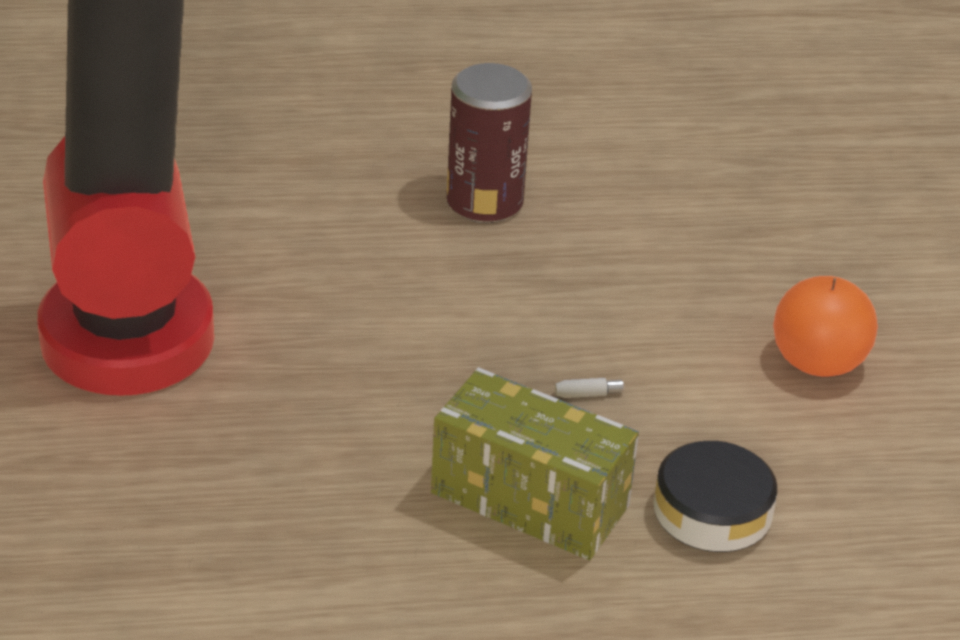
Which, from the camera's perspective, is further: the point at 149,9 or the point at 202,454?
the point at 202,454

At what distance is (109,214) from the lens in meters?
1.387

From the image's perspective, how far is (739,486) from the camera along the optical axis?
1392 millimetres

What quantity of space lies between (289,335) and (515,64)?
1.460 feet

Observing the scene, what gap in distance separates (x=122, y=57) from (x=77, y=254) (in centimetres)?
15.6

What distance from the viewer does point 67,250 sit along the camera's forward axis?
1399mm

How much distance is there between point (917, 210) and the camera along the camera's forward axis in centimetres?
171.7

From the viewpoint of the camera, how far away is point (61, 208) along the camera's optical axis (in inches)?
55.70

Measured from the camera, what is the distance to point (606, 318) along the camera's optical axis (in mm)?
1583

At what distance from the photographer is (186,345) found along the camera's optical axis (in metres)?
1.484

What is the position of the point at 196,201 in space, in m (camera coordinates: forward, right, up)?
(1.678, -0.240, 0.100)

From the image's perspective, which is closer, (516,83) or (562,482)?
(562,482)

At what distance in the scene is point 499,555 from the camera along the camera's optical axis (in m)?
1.378

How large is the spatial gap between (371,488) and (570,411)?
0.514 ft

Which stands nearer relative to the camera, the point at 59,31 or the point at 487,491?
the point at 487,491

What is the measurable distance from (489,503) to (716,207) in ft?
1.415

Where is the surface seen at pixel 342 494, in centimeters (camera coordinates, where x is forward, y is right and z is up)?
(141.7, -9.8, -12.5)
